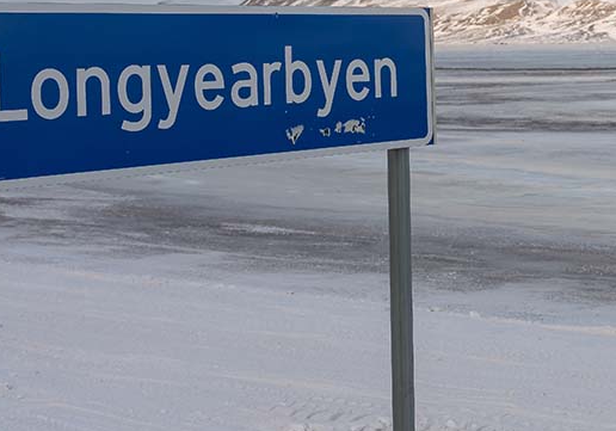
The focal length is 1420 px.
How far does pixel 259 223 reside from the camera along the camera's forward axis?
1374cm

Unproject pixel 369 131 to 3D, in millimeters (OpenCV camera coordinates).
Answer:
(116, -157, 2669)

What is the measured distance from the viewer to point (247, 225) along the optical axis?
44.9 ft

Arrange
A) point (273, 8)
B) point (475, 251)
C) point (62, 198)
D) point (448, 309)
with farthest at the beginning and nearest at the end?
point (62, 198), point (475, 251), point (448, 309), point (273, 8)

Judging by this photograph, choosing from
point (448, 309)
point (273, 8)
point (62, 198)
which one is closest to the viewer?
point (273, 8)

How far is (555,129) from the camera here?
85.2 feet

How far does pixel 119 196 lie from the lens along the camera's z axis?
53.3 ft

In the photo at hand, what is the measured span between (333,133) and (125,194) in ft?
46.2

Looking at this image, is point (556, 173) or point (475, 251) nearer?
point (475, 251)

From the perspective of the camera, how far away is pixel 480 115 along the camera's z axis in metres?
30.9

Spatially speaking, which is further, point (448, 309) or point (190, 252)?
point (190, 252)

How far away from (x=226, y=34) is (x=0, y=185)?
516 mm

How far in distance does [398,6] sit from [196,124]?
72cm

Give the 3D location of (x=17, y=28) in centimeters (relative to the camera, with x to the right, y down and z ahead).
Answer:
(-41, -26, 205)

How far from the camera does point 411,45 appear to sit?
2.76 meters

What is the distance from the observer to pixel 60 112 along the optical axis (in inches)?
83.5

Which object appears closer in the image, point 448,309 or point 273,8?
point 273,8

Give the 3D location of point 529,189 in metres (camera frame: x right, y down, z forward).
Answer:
(2.59, -0.31, 16.43)

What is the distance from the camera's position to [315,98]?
2.54m

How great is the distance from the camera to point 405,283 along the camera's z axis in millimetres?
2770

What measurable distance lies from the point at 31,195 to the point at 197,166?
573 inches

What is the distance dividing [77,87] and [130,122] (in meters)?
0.12

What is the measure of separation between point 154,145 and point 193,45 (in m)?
0.19
